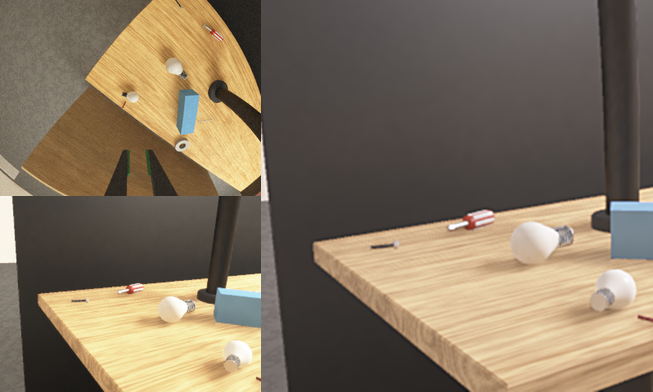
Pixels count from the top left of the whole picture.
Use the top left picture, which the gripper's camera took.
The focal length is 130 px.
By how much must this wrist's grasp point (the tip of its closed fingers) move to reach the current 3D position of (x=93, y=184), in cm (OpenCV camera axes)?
(-15.7, 28.9, 30.7)

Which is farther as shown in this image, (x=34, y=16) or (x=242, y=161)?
(x=34, y=16)

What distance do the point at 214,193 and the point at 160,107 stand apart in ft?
5.353

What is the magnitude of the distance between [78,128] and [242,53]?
0.832 metres

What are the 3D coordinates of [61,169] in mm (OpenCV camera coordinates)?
(-255, 264, 389)

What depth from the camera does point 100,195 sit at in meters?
0.412

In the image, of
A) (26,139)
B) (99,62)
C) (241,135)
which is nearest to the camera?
(99,62)

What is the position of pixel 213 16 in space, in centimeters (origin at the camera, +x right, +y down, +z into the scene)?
(29.2, -28.3, 33.5)

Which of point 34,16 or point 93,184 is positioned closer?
point 93,184

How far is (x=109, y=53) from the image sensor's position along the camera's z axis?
1.304 feet

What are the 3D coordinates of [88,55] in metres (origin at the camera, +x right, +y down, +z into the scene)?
(-0.341, -0.337, 0.980)

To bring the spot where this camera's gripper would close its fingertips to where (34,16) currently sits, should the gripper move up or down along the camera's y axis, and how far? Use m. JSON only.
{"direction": "up", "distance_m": 0.798}

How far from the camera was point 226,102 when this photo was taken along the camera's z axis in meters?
0.346

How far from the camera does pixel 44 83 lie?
3.502 ft

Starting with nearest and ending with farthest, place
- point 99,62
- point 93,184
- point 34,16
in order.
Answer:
point 99,62, point 93,184, point 34,16

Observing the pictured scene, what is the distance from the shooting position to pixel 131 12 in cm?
85.1

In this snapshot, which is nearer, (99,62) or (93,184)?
(99,62)

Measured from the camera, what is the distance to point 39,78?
3.438 feet

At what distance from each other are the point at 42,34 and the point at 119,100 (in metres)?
1.031

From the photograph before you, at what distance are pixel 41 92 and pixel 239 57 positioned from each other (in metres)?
1.510

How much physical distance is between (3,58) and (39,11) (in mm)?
717

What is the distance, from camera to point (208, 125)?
49.7 cm

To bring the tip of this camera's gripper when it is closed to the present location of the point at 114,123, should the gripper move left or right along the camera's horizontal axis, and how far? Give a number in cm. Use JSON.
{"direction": "left", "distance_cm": 11.7}

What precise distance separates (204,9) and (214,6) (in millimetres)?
403

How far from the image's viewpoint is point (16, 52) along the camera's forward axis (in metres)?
0.938

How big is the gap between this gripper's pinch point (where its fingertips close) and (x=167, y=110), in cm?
36.7

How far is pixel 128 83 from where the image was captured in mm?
434
